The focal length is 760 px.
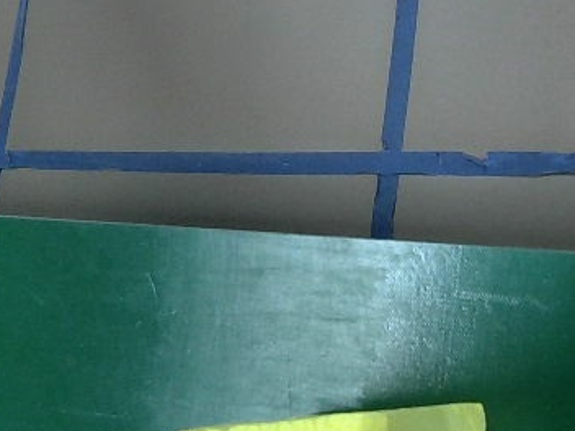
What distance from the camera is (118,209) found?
0.391 metres

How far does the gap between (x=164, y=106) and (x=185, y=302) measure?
0.144 meters

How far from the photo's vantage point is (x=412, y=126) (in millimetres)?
309

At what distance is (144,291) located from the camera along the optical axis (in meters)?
0.282

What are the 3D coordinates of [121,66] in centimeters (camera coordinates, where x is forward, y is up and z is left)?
(40.5, 7.7, 8.5)

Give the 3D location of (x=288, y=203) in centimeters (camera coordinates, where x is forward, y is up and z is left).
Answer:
(33.6, 0.5, -0.1)

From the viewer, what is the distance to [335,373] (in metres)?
0.233

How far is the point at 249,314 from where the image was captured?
255 millimetres

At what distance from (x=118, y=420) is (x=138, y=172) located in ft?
0.479

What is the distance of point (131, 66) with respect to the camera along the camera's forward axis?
0.401m

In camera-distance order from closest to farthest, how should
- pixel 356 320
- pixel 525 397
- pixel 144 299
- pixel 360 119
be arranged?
pixel 525 397 < pixel 356 320 < pixel 144 299 < pixel 360 119

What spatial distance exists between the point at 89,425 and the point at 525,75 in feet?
0.689

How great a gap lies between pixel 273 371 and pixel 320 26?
16.7 centimetres

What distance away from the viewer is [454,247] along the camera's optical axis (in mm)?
218

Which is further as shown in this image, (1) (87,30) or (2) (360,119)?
(1) (87,30)

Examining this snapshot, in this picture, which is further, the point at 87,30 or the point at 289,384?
the point at 87,30

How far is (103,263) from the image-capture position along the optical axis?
29.5 cm

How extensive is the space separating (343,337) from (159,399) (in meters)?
0.076

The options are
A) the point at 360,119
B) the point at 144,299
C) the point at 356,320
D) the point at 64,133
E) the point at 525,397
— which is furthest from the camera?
the point at 64,133

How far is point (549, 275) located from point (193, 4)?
0.250m

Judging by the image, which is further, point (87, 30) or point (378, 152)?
point (87, 30)

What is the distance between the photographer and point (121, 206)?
1.279ft

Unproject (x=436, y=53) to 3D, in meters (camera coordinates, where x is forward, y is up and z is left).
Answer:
(0.308, 0.067, -0.061)
